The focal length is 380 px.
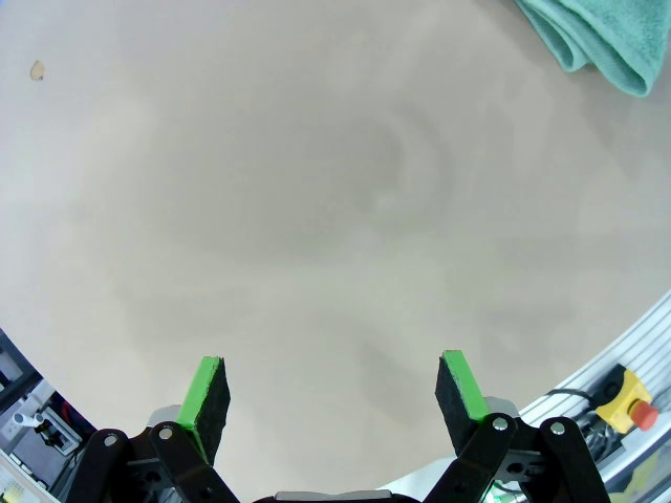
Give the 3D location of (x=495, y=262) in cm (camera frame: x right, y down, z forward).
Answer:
(11.4, 0.4, 25.3)

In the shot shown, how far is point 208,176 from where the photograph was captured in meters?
0.238

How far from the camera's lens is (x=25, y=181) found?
0.239 meters

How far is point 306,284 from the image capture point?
263 mm

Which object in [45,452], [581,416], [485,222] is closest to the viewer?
[485,222]

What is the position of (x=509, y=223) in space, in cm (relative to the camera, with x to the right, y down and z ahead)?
(12.1, -2.3, 24.3)

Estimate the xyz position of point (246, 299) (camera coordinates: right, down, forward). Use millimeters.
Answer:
(-63, 30, 269)

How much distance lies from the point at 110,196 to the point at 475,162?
10.10 inches

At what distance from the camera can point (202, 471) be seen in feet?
0.253

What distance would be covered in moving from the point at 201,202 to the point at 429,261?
16.0 centimetres

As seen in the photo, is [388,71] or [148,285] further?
[148,285]

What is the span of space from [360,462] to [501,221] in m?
0.253

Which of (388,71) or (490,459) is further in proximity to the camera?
(388,71)

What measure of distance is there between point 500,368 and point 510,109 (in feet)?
0.661

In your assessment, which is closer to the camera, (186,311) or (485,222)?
(485,222)

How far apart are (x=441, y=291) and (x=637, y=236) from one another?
17.9cm

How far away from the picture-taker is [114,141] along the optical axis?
23.0 centimetres

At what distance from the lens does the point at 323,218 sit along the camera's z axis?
246mm

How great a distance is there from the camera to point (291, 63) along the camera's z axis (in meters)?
0.212

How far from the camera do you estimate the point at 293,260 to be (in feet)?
0.843

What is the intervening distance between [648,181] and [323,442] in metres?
0.360

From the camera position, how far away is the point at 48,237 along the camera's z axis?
256 millimetres

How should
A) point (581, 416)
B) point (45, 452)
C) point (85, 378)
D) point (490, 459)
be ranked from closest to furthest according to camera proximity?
1. point (490, 459)
2. point (85, 378)
3. point (581, 416)
4. point (45, 452)
